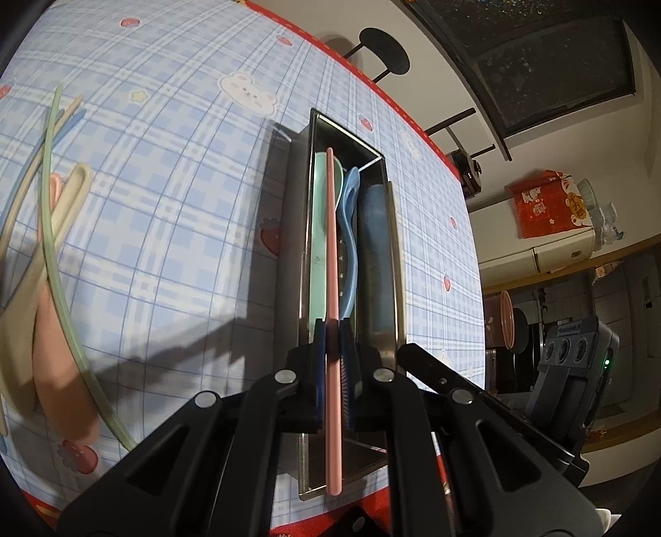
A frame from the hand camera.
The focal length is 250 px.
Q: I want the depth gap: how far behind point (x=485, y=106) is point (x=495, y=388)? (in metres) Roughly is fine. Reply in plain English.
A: It's 1.58 metres deeper.
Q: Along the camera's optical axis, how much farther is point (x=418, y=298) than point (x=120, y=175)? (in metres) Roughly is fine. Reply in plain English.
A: by 0.19 metres
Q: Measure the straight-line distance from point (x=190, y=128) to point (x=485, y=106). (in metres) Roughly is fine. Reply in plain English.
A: 1.55 metres or so.
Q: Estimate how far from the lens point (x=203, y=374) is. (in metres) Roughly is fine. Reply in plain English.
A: Somewhere near 0.13 metres.
